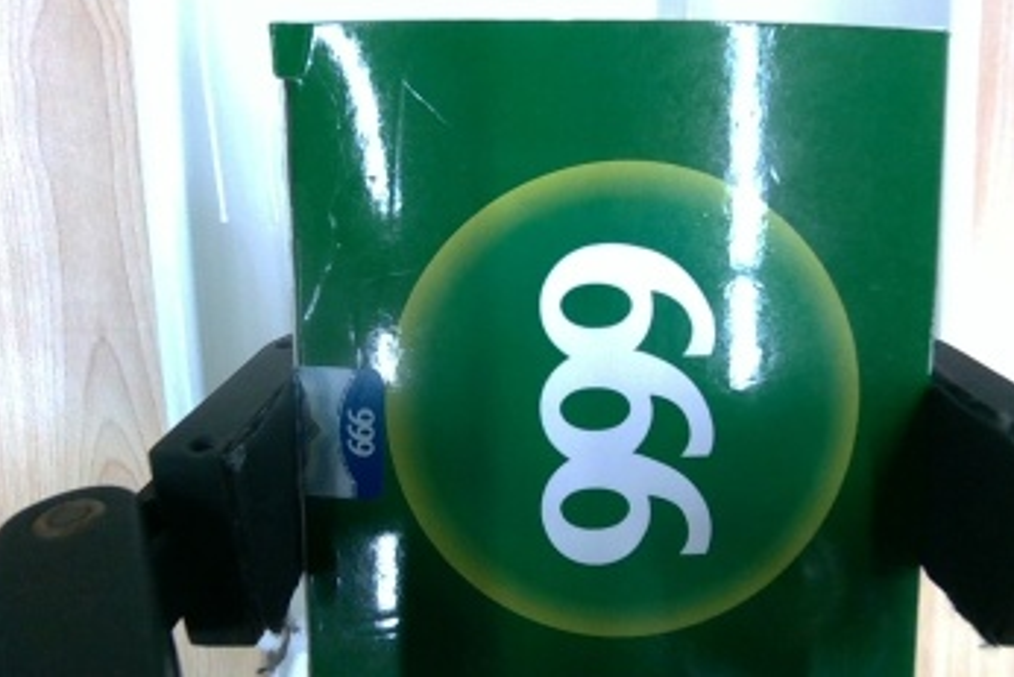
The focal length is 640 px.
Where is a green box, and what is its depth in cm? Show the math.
Location: (613, 203)
Edge pixels: (300, 348), (927, 348)
Apparent span = 927 − 300 = 627 px
Physical span ≈ 7.5 cm
Depth = focal length × physical span / apparent span = 640 × 7.5 / 627 = 7.7 cm
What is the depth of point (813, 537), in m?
0.077
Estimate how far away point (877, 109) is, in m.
0.071
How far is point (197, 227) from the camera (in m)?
0.233
